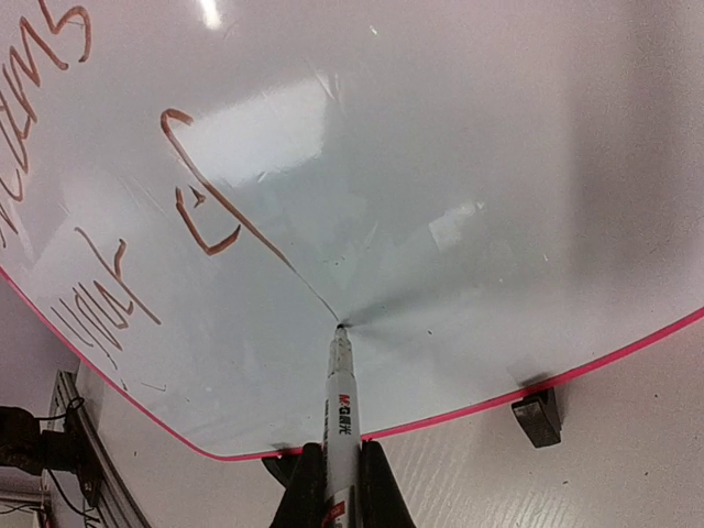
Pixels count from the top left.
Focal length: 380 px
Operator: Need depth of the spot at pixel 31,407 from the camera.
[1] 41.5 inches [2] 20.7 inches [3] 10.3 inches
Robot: 2
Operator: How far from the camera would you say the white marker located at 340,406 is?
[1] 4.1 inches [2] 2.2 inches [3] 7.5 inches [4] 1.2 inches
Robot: 1
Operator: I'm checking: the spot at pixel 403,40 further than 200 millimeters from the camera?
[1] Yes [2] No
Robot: 2
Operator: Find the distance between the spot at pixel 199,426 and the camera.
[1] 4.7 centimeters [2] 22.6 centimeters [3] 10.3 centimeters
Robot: 2
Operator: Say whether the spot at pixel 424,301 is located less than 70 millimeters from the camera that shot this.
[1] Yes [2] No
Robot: 2
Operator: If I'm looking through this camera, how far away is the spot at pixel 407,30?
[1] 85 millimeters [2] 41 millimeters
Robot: 1
